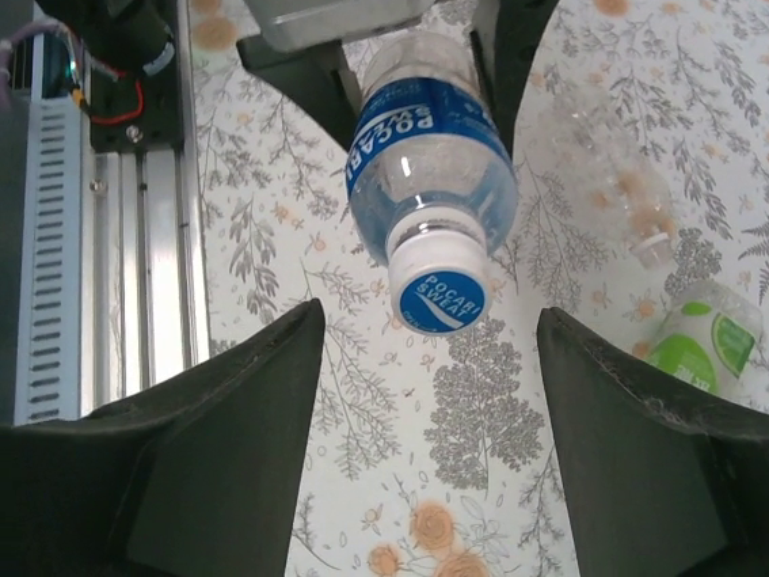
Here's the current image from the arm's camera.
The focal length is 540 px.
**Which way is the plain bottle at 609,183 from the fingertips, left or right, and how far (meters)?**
Right 0.158 meters

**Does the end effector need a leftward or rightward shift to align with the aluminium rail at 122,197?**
Left

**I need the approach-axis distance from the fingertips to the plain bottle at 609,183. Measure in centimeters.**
27.9 centimeters

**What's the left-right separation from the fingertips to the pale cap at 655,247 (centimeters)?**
Right 17.5 centimeters

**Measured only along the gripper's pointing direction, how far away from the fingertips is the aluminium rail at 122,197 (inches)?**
8.8 inches

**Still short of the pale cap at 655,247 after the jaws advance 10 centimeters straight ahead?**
Yep

